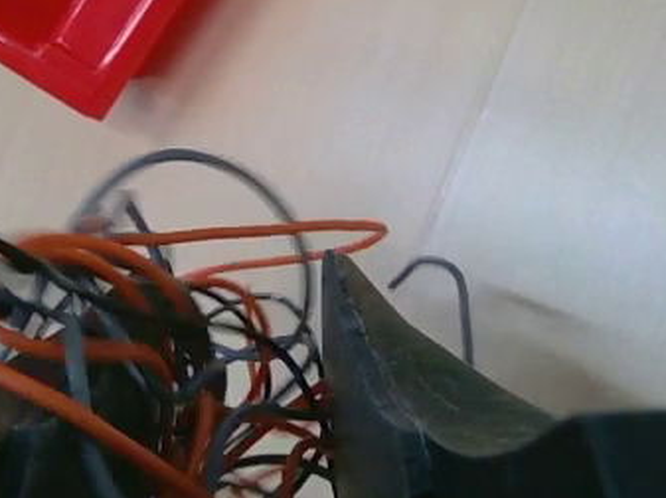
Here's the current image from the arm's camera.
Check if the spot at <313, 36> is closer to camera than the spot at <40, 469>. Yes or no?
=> no
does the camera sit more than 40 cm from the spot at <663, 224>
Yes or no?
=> no
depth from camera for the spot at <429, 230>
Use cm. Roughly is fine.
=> 21
